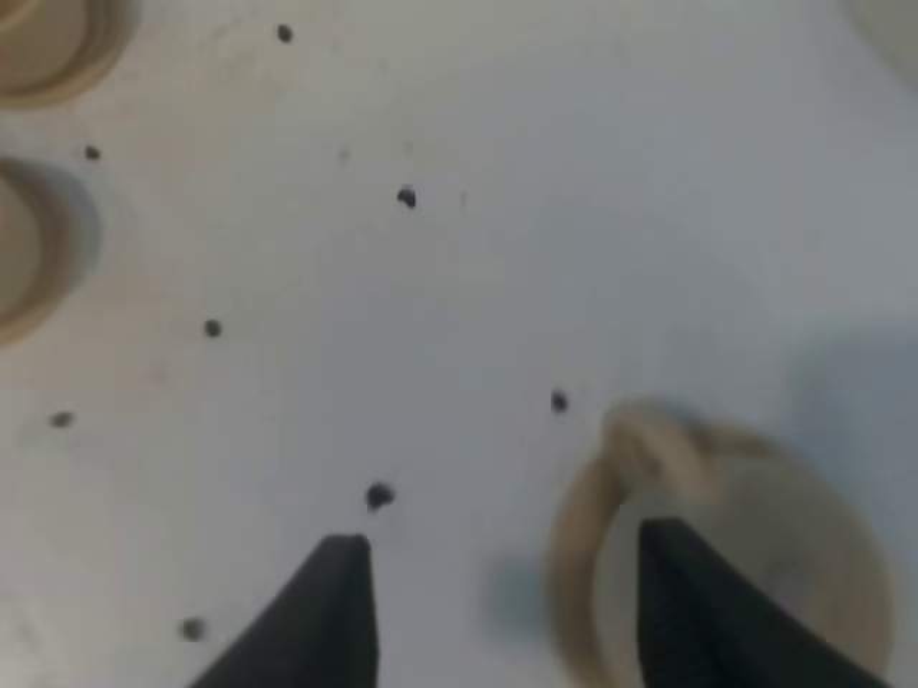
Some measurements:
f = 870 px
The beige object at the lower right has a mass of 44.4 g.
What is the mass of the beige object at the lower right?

The beige object at the lower right has a mass of 44.4 g.

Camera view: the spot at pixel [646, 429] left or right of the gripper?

right

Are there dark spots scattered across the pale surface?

Yes, the pale surface has dark spots scattered across it.

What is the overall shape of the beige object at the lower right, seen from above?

Round

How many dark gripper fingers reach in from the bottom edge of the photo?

Two

